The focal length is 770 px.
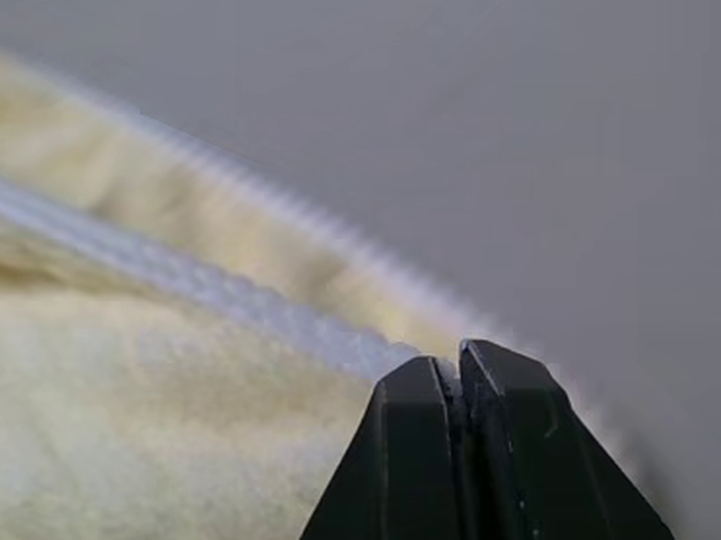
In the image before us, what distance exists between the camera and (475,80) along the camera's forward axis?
284 millimetres

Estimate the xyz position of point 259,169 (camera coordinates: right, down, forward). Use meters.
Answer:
(-0.033, -0.033, 0.261)

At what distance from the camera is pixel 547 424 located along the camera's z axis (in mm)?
72

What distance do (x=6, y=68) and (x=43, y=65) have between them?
0.123 ft

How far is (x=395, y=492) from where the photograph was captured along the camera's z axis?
0.065 metres

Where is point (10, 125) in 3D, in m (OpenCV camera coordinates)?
(-0.114, -0.047, 0.257)

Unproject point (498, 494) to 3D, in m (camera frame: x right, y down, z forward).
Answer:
(0.013, 0.020, 0.068)

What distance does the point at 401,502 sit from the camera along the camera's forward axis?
64mm

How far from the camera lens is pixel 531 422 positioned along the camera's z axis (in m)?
0.072

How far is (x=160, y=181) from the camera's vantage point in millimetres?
226

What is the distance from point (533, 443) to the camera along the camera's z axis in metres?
0.069

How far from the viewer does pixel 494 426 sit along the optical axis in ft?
0.243

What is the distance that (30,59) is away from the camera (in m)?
0.330
